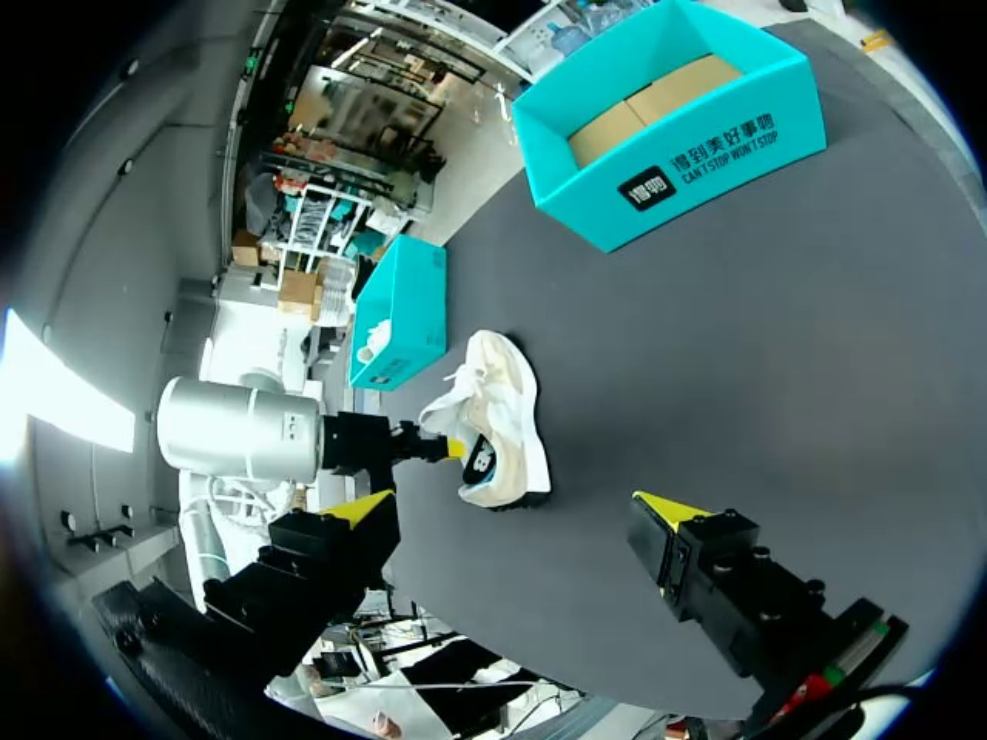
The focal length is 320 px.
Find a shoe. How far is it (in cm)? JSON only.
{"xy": [488, 407], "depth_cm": 43.9}
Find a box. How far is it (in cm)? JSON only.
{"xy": [403, 292], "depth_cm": 67.3}
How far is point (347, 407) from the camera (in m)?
1.473
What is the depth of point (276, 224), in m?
2.666
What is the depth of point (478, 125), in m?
2.667
